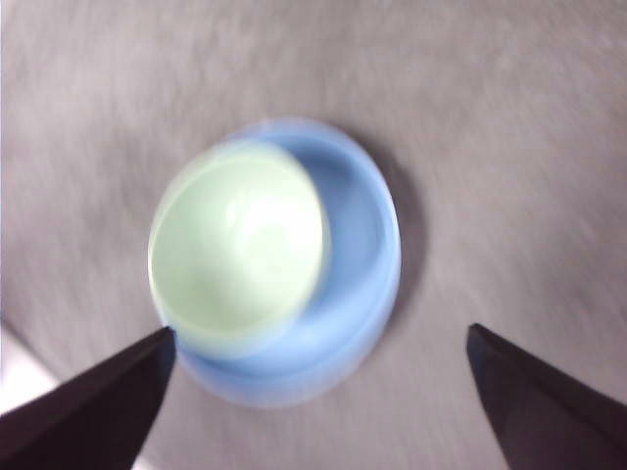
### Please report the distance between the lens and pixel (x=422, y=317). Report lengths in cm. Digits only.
28.0

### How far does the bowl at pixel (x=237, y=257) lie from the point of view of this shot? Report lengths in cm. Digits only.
33.7

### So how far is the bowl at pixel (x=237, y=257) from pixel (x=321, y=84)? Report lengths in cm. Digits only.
15.2

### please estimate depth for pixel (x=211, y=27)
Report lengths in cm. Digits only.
41.9

